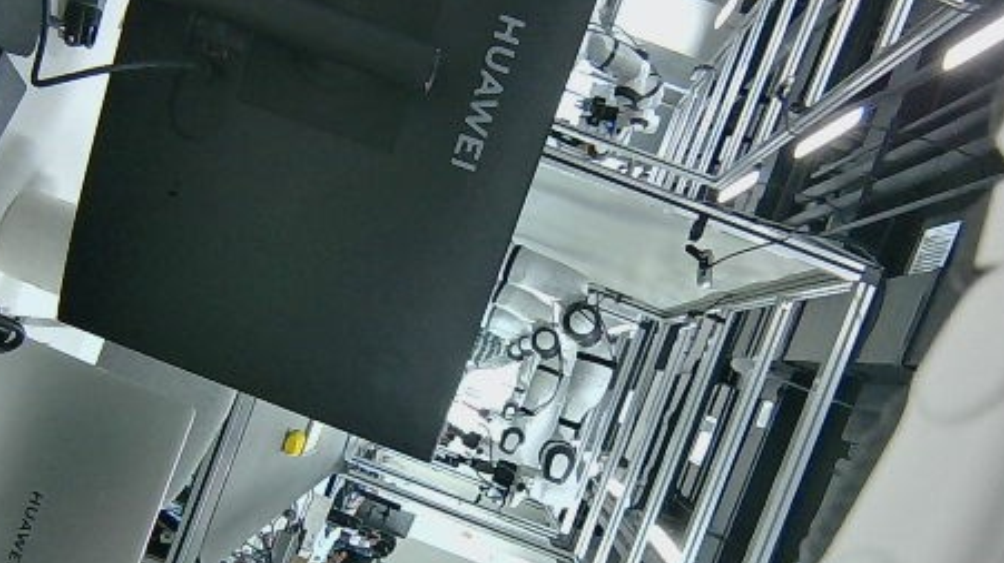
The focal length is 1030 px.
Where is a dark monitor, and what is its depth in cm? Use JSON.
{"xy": [294, 219], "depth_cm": 74.4}
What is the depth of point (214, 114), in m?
0.74
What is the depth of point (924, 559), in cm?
7.5
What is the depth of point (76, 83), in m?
0.94
